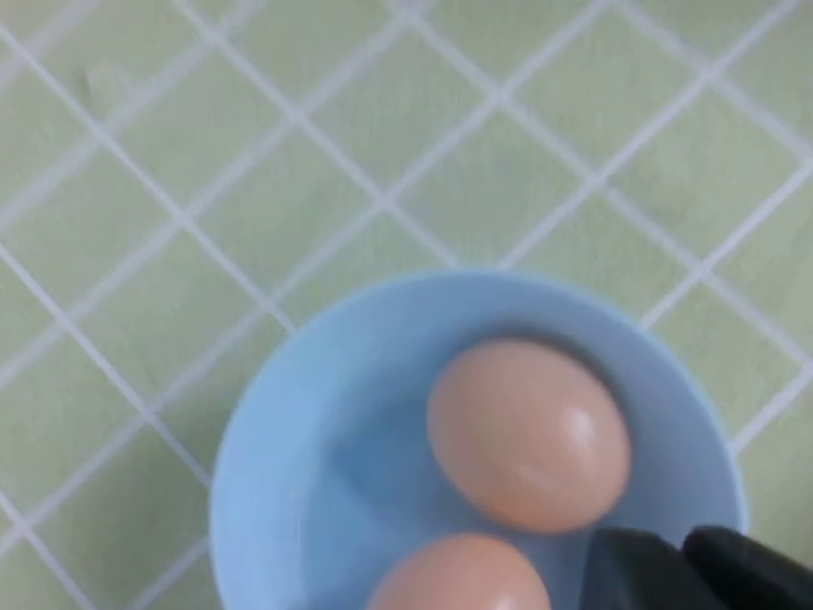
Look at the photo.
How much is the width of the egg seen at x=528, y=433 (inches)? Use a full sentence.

To fit around the egg seen at x=528, y=433, the fingers should spread 2.1 inches.

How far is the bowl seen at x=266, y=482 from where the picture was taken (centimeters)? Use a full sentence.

From where the picture was taken, the bowl seen at x=266, y=482 is about 26.3 centimeters away.

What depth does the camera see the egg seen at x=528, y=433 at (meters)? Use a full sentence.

The egg seen at x=528, y=433 is at a depth of 0.239 meters.

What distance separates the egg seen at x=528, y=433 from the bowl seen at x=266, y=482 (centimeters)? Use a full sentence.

The distance from the egg seen at x=528, y=433 to the bowl seen at x=266, y=482 is 7.0 centimeters.

